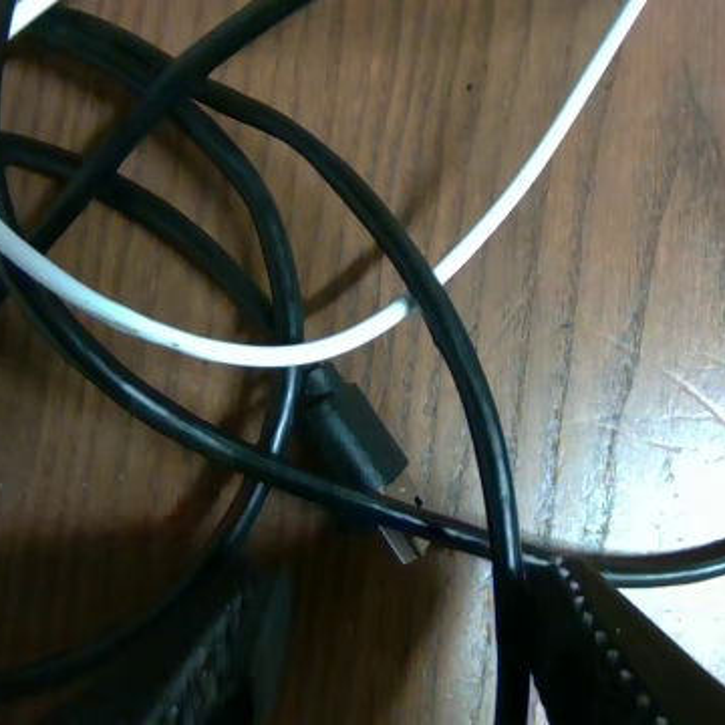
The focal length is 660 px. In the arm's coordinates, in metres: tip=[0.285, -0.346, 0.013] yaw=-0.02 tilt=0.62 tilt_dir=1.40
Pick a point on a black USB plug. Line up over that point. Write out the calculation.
Black USB plug: at (367, 462)
Spot straight below the gripper: (391, 572)
Offset right in the image ≈ -0.005 m
Offset up in the image ≈ 0.019 m
Image right, in the arm's axes = (cos(yaw), sin(yaw)) = (cos(-0.02), sin(-0.02)) = (1.000, -0.020)
Image up, in the arm's axes = (-sin(yaw), cos(yaw)) = (0.020, 1.000)
Move = offset right × image right + offset up × image up = -0.005 × (1.000, -0.020) + 0.019 × (0.020, 1.000) = (-0.005, 0.019) m
Goal = tip + move = (0.285, -0.346) + (-0.005, 0.019) = (0.280, -0.327) m
Distance to move = √((-0.005)² + 0.019²) = 0.01965 m
Lined up before moving (within 0.02 m)? 0.01965 < 0.02, so yes
